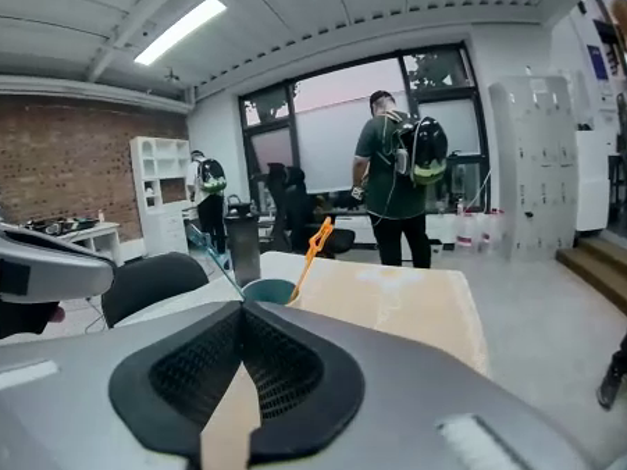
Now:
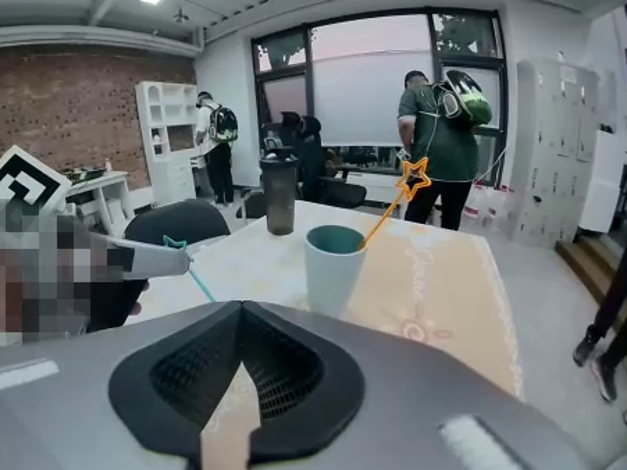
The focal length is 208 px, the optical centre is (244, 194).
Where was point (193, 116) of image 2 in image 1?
[185, 169]
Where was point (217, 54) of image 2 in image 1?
[207, 111]
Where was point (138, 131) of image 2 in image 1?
[131, 184]
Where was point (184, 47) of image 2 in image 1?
[176, 105]
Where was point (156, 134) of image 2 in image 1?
[149, 186]
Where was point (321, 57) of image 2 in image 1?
[304, 109]
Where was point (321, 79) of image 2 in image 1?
[305, 130]
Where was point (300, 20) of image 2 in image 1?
[282, 76]
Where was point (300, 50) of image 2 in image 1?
[285, 104]
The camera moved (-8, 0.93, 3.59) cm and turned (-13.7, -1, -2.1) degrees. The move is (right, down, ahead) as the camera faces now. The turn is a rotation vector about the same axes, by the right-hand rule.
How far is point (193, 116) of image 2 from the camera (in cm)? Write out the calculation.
In image 1: (185, 169)
Lens distortion: small
Without the rotation = (185, 169) rotated by (13.7, 1, 2.1) degrees = (187, 114)
Disparity in x = 187 - 193 = -6 px, too small to triangulate
Depth by eye ≈ 331.3 cm
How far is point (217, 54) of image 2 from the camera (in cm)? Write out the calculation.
In image 1: (207, 111)
Lens distortion: too large to triangulate
Depth by eye ≈ 302.9 cm
